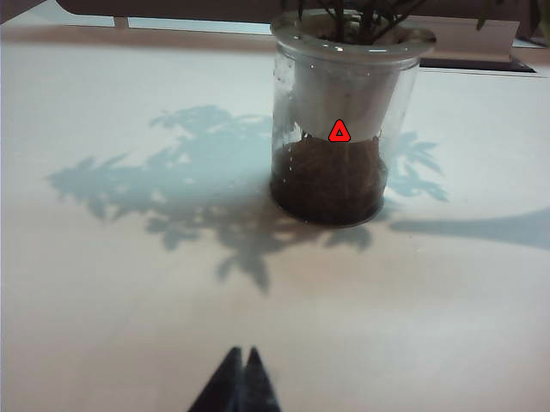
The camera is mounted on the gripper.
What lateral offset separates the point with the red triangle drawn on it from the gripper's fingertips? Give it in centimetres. right by 4.9
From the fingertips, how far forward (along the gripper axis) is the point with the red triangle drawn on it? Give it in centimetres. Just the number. 20.7
